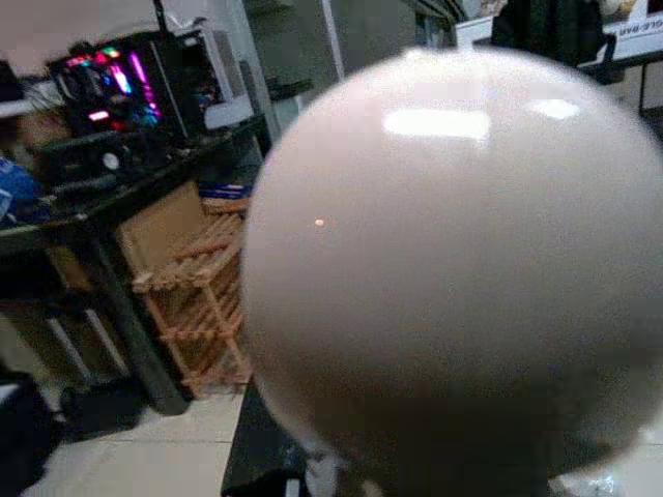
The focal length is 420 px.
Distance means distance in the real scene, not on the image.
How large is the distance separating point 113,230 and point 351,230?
1175 millimetres

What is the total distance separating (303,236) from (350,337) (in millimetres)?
18

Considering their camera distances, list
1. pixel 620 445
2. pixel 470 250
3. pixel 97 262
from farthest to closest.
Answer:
pixel 97 262 → pixel 620 445 → pixel 470 250

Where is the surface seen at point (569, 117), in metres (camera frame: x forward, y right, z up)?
(0.066, 0.037, 0.020)

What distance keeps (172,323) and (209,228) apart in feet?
1.041

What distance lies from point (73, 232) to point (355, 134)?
3.661 feet

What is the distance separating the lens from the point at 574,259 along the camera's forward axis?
0.199 feet

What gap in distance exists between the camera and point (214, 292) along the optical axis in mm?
1272

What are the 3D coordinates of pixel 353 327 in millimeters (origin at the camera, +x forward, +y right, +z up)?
(68, 3, -13)

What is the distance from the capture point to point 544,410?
67 millimetres

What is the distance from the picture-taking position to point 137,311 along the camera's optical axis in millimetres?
1108

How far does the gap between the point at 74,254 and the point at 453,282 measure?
117.3 centimetres

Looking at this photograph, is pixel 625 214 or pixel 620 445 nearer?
pixel 625 214

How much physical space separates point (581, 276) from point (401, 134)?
0.110 feet

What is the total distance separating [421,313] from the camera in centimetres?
6.2

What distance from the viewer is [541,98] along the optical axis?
2.66 inches

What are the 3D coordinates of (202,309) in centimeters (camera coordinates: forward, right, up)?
(121.6, -37.5, -17.5)

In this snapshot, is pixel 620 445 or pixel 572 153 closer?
pixel 572 153

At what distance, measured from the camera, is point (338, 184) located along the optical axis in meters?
0.067

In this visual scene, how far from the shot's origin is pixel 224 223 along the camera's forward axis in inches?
52.82

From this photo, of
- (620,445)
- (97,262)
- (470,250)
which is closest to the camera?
(470,250)

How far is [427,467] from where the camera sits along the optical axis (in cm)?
7.5

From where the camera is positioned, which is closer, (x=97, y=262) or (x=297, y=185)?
(x=297, y=185)
